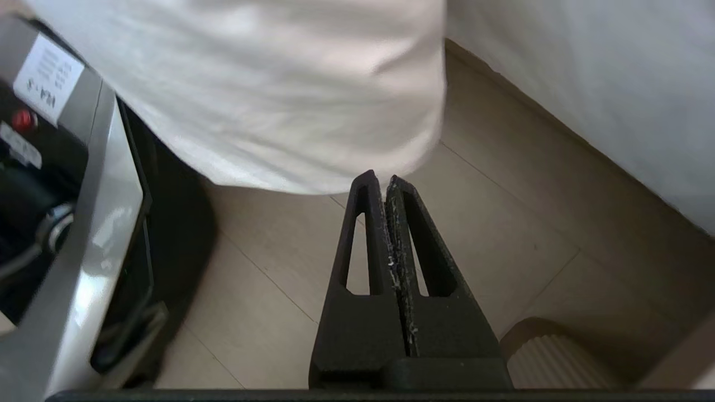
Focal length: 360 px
1. Pick the farther one: point (527, 128) or point (266, 364).
Point (266, 364)
2. Please report the distance between the lens and point (53, 183).
520 millimetres
3. How far apart, point to point, are point (527, 128) and point (524, 142)?
23 millimetres
4. How far does the camera sit from point (524, 142)?
600 millimetres
5. how far apart point (53, 183) and point (266, 364)
479 millimetres
6. Does point (503, 86) sit beyond the 250 millimetres mark from the camera? True or false?
True
7. For this image, determine the depth of point (511, 331).
610 millimetres
8. What is the distance between the camera and point (26, 58)?
513 millimetres
